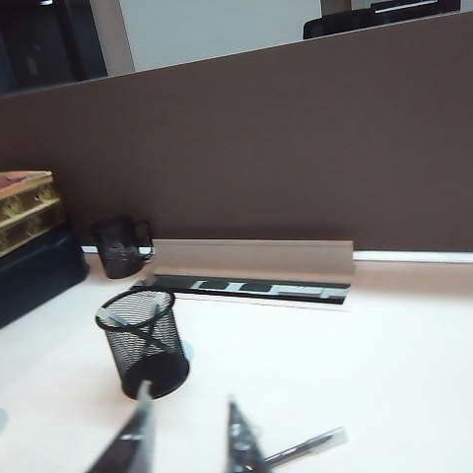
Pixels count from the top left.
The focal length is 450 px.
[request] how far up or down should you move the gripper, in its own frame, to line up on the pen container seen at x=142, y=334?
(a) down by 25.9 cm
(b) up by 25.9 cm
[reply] (a)
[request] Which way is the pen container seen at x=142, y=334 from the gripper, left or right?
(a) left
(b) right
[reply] (a)
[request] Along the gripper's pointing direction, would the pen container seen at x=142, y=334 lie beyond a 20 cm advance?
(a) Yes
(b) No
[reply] (a)
